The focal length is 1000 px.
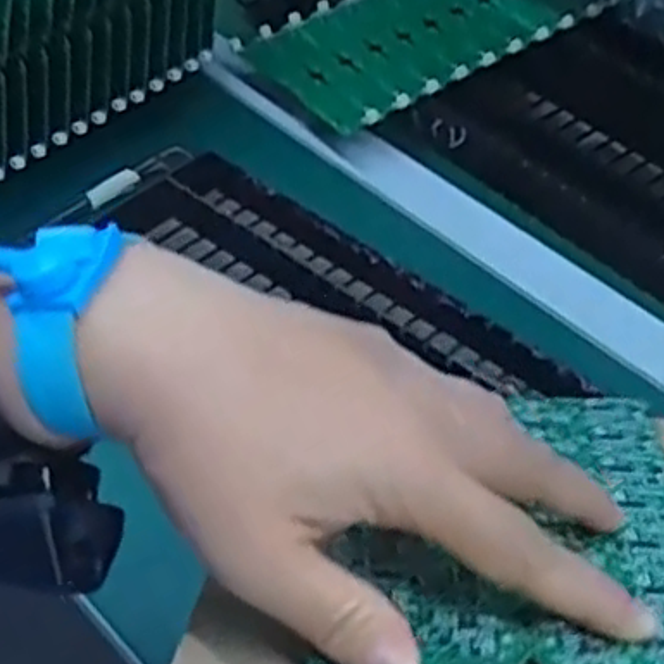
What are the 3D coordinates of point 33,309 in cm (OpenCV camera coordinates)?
(-8.2, -0.6, 27.7)

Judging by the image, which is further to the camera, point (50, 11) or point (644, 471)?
point (50, 11)

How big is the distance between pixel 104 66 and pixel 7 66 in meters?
0.066

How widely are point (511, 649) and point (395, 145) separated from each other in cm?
43.6

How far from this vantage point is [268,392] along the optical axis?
268 mm

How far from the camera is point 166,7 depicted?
2.113ft

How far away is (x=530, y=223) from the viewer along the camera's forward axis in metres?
0.640

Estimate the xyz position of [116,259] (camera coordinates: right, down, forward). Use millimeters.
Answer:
(-61, -20, 288)

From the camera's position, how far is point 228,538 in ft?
0.865

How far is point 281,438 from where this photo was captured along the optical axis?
0.877 ft

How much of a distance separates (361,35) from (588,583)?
0.517 m

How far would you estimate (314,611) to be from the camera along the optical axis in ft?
0.878

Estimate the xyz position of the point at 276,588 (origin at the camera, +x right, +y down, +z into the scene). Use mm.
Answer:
(-15, 70, 267)

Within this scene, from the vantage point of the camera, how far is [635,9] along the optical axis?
0.731m

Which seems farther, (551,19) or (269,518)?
(551,19)

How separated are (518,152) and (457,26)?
0.103 meters

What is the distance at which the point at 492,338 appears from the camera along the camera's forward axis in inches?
21.03

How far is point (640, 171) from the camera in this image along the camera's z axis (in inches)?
26.27

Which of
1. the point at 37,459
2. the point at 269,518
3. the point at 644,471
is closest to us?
the point at 269,518

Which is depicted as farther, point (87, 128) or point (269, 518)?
point (87, 128)

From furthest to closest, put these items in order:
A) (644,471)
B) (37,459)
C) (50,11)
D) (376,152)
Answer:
(376,152) → (50,11) → (644,471) → (37,459)

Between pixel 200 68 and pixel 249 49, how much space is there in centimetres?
4.0

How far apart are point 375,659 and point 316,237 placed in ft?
1.264
